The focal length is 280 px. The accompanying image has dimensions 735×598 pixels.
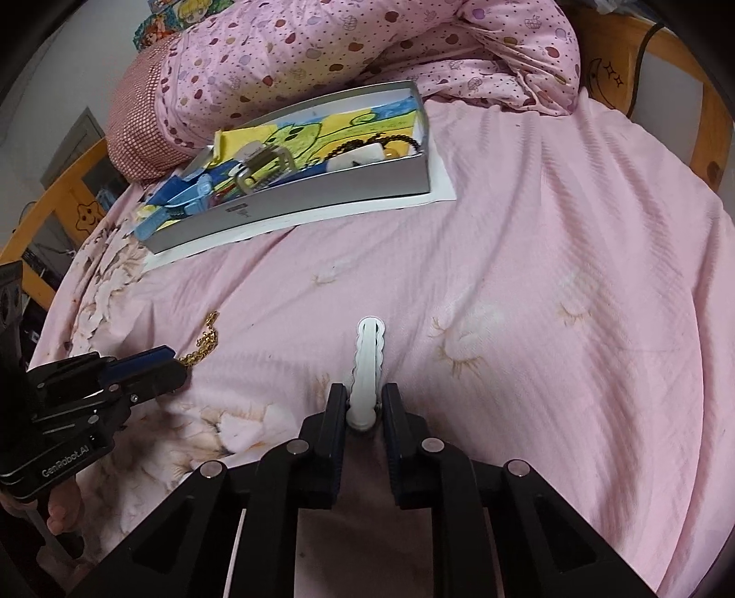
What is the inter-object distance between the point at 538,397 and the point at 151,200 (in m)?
0.460

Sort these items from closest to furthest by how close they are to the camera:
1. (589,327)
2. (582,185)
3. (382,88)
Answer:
(589,327) < (582,185) < (382,88)

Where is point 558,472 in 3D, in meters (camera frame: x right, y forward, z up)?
(0.081, 0.083, -0.062)

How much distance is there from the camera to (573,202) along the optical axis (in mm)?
140

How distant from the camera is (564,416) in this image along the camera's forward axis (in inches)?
3.64

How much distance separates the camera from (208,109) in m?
0.319

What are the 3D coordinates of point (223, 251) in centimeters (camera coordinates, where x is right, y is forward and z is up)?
(-12.8, 23.3, 6.4)

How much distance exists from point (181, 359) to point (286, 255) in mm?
112

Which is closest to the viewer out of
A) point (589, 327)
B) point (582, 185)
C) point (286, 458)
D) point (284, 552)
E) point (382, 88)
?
point (284, 552)

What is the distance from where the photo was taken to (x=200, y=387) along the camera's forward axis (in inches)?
6.40

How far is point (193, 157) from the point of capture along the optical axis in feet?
1.442

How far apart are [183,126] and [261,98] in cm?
16.7

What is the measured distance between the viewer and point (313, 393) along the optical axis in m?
0.140

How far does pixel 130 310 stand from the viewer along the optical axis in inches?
9.06

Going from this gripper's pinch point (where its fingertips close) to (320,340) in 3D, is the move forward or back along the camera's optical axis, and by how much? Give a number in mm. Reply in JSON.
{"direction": "forward", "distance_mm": 26}

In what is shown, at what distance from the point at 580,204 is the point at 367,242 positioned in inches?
6.10

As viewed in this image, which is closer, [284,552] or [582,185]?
[284,552]

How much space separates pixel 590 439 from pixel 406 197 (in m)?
0.199

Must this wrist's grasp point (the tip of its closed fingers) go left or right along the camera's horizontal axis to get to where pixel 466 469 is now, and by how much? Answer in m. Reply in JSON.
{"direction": "right", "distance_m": 0.028}

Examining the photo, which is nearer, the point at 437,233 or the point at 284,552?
the point at 284,552

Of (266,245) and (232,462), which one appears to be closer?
(232,462)

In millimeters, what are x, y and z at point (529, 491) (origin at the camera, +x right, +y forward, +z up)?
(44, 55, -45)

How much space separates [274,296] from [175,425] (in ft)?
0.375

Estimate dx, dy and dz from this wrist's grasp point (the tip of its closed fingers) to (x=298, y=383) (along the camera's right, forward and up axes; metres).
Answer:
(-0.035, 0.016, 0.003)

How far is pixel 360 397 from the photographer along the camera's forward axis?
0.125m

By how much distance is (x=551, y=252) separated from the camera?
0.434 feet

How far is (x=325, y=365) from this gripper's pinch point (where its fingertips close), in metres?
0.029
